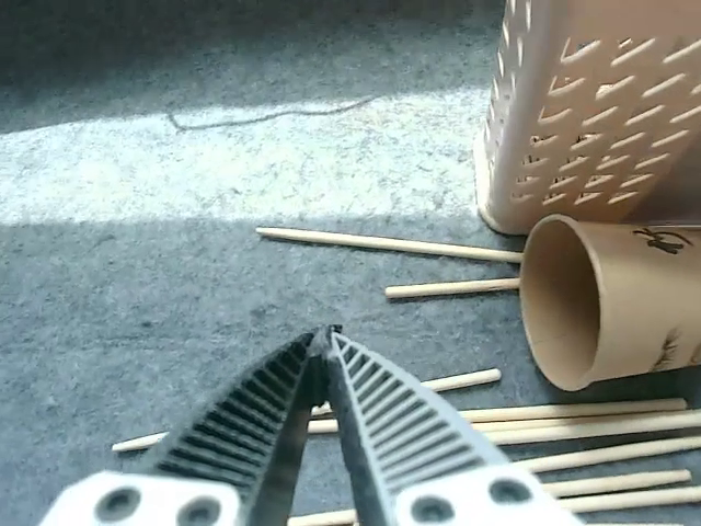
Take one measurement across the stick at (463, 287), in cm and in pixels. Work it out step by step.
Physical span ≈ 6.7 cm
Endpoints: (385, 293), (519, 283)
Apparent span = √((519 − 385)² + (293 − 283)²) = 134 px
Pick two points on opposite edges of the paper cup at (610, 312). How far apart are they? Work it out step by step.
Physical span ≈ 5.9 cm
Endpoints: (610, 225), (610, 378)
Apparent span = 378 − 225 = 153 px
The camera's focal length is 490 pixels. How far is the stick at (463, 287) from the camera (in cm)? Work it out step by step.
Depth = focal length × physical span / apparent span = 490 × 6.7 / 134 = 24.5 cm
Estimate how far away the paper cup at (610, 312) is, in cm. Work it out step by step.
Depth = focal length × physical span / apparent span = 490 × 5.9 / 153 = 18.9 cm
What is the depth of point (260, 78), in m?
0.34
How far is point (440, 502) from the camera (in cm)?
7.3
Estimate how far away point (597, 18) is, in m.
0.14
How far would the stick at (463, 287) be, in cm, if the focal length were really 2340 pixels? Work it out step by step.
Depth = focal length × physical span / apparent span = 2340 × 6.7 / 134 = 117.0 cm
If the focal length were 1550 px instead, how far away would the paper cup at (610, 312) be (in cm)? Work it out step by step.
Depth = focal length × physical span / apparent span = 1550 × 5.9 / 153 = 59.8 cm
